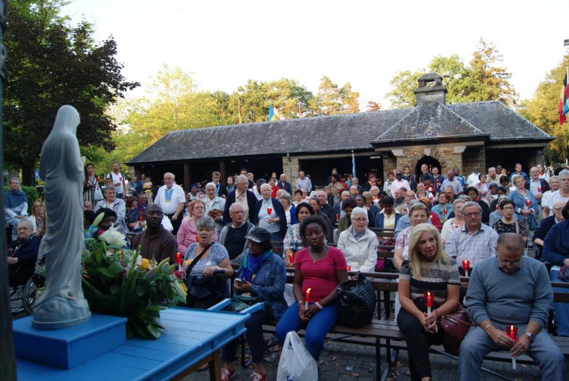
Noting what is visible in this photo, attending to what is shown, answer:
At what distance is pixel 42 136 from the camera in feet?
55.1

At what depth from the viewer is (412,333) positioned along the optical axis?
12.1 feet

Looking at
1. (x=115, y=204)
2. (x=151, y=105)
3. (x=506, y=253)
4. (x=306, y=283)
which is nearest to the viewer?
(x=506, y=253)

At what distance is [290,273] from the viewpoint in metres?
5.31

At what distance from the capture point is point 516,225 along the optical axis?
6.11 m

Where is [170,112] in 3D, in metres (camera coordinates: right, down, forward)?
(-9.62, -6.58, 37.56)

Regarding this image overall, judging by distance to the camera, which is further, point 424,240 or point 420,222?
point 420,222

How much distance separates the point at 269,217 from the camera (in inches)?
292

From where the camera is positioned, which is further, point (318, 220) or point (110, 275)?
point (318, 220)

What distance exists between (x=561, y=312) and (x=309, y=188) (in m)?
12.8

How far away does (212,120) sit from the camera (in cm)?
4050

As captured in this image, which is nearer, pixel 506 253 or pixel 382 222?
pixel 506 253

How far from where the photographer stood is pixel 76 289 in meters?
2.55

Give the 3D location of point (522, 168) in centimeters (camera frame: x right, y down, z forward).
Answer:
(1086, -100, 2025)

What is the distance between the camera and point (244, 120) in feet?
180

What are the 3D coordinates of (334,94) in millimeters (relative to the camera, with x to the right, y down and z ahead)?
(6909, -13161, 61125)

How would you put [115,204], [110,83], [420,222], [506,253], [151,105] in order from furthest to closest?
[151,105]
[110,83]
[115,204]
[420,222]
[506,253]

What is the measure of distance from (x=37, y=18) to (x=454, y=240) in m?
20.3

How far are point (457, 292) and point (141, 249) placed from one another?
142 inches

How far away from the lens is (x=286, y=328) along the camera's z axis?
4.11 metres

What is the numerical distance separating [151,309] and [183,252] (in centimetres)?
380

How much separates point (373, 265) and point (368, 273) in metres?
0.76

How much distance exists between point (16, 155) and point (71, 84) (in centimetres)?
379
